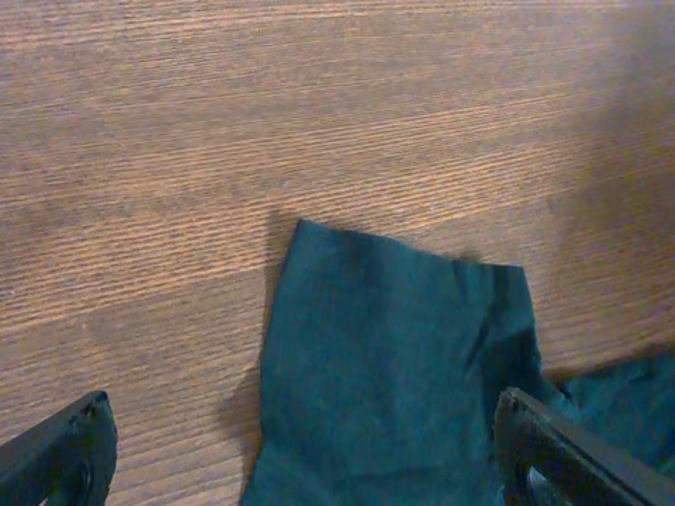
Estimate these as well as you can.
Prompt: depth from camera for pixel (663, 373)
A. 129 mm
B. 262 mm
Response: B. 262 mm

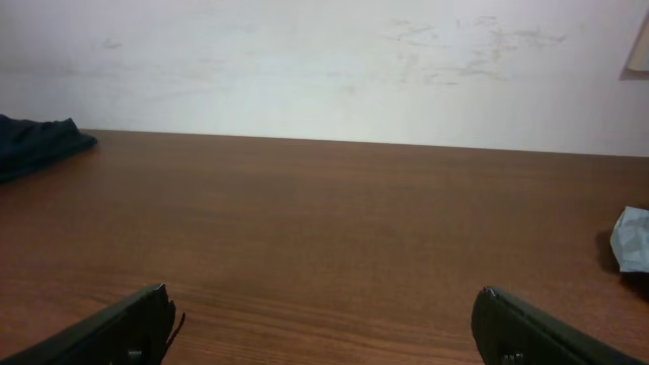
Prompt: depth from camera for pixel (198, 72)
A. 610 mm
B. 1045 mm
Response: A. 610 mm

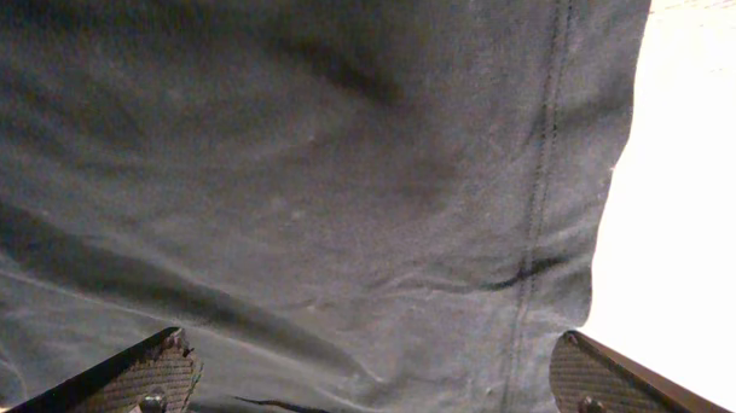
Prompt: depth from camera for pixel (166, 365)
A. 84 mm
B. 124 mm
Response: A. 84 mm

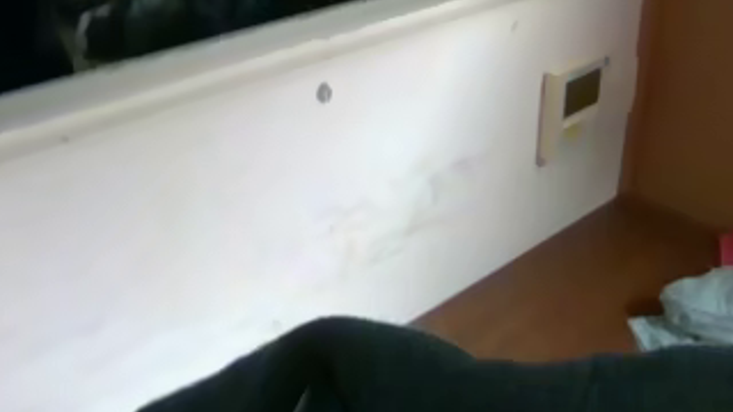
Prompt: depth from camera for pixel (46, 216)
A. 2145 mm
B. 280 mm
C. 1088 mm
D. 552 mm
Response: D. 552 mm

